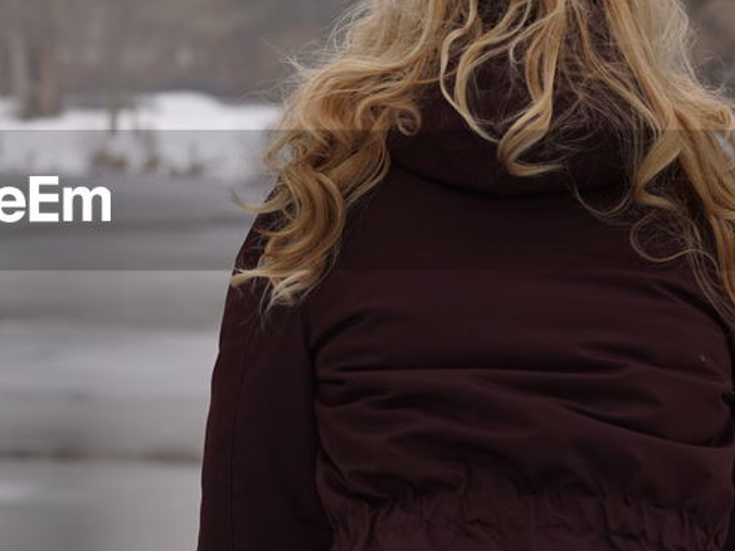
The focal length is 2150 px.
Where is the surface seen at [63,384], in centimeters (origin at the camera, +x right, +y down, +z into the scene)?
(-251, 91, 1771)

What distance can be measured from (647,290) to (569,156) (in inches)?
4.8

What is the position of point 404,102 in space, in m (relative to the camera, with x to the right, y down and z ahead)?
(0.03, -0.13, 1.63)

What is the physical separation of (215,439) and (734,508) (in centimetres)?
43

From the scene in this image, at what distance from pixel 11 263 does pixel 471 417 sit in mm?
29447

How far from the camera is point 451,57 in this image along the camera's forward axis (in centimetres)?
166

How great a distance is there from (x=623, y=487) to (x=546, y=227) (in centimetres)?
20

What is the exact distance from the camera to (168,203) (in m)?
31.6

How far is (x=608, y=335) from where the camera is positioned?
1.61 meters

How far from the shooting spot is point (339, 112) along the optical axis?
5.46 feet

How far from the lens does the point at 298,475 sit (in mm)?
1708

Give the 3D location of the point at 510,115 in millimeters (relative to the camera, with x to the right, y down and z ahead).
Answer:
(105, -119, 1611)

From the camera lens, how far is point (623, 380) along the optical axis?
1.60 m

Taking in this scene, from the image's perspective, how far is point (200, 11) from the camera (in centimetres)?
4033

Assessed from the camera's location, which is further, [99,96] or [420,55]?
[99,96]

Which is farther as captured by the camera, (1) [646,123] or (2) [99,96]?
(2) [99,96]

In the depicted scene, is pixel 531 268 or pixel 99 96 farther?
pixel 99 96

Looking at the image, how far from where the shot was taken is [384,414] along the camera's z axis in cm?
161

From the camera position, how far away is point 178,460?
14.9 metres

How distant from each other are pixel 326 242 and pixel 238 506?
9.2 inches

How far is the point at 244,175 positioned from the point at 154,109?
260 inches
